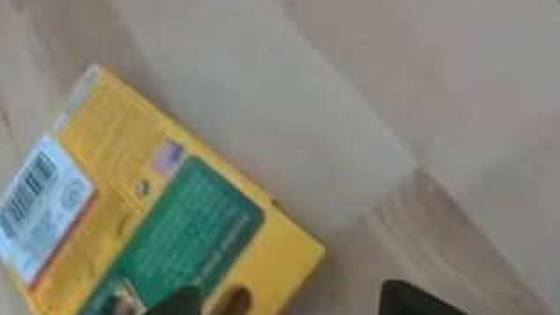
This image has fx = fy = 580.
Question: What's the range from the camera to the small flat green-and-yellow printed box at 153,244 in centimeters? No need to be exact.
Answer: 15 cm

Question: Tell me which of point 107,234 and point 388,219 sits nearer to the lens.
Answer: point 388,219

Question: How far back from the lens is point 217,159 in centimeters? No need to be exact.
Answer: 15 cm

Question: I'd like to know which is nearer the camera: point 157,136 or point 368,235.
Answer: point 368,235

